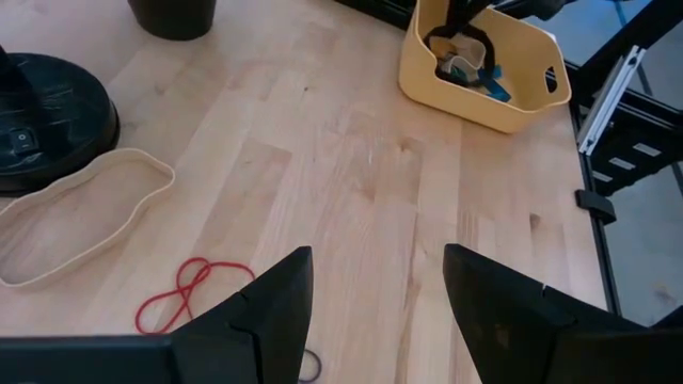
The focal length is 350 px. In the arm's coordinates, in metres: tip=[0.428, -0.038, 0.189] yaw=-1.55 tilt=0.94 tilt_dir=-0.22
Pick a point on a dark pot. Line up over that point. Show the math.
Dark pot: pixel (174, 19)
Going straight down, the gripper lands at: (281, 345)
Offset right in the picture ≈ -0.147 m
Offset up in the picture ≈ 0.301 m
Picture right, in the arm's axes = (cos(yaw), sin(yaw)) = (cos(-1.55), sin(-1.55)) = (0.021, -1.000)
Picture up, in the arm's axes = (-sin(yaw), cos(yaw)) = (1.000, 0.021)
Move = offset right * picture right + offset up * picture up = -0.147 * (0.021, -1.000) + 0.301 * (1.000, 0.021) = (0.298, 0.153) m
New position = tip + move = (0.428, -0.038) + (0.298, 0.153) = (0.726, 0.115) m
Length of the move = sqrt(0.298^2 + 0.153^2) = 0.335 m
Already lined up (within 0.02 m)? 0.335 >= 0.02, so no
